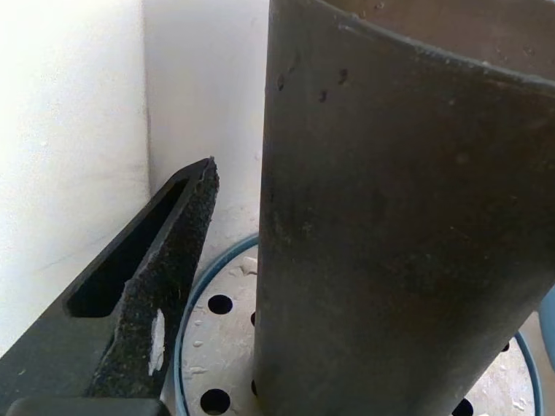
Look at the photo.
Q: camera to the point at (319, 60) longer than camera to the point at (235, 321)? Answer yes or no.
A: No.
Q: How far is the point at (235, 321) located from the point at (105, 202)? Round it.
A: 7 cm.
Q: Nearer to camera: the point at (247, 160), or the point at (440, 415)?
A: The point at (440, 415).
